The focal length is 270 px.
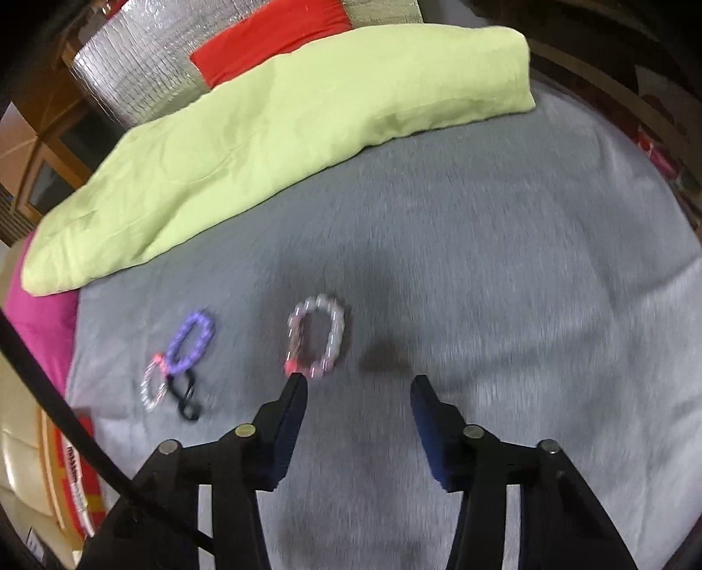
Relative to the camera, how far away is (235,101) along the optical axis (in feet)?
0.703

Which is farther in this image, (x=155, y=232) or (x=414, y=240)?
(x=155, y=232)

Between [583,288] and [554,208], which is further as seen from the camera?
[554,208]

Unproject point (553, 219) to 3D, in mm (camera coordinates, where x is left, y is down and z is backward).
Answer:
(-142, -64, -147)

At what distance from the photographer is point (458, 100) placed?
0.177 m

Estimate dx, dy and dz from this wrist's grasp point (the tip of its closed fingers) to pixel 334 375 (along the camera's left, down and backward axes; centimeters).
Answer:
(1.3, 0.2, -2.2)

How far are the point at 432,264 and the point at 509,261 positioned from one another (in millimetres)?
51

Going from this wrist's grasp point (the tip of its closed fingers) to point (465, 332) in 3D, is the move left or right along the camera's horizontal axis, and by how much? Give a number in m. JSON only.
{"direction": "right", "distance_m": 0.060}

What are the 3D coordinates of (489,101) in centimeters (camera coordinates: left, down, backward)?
(-12.9, -20.0, -17.8)

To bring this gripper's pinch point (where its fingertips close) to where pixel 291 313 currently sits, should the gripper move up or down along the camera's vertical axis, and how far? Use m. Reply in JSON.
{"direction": "up", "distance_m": 0.033}

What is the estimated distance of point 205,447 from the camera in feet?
0.232

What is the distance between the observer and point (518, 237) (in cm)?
15.1

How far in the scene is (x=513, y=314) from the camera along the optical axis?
13.5cm

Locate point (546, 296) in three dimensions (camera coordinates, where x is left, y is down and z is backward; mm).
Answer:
(-115, -8, -132)

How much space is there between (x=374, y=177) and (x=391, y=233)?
0.066 m

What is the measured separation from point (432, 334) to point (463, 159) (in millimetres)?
156

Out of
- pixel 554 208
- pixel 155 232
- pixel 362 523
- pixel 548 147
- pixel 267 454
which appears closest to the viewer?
pixel 267 454

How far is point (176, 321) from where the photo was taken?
21.4cm

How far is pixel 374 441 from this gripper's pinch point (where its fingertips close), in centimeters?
3.5

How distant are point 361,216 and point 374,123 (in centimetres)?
9.4

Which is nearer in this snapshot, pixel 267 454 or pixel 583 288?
pixel 267 454

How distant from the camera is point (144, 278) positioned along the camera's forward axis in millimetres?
270

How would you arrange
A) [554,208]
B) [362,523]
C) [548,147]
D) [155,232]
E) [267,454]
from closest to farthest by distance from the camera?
1. [267,454]
2. [362,523]
3. [554,208]
4. [548,147]
5. [155,232]

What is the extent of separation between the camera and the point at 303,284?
183mm

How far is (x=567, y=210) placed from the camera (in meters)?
0.146

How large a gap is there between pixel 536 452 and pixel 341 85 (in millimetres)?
290

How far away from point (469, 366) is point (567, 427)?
70mm
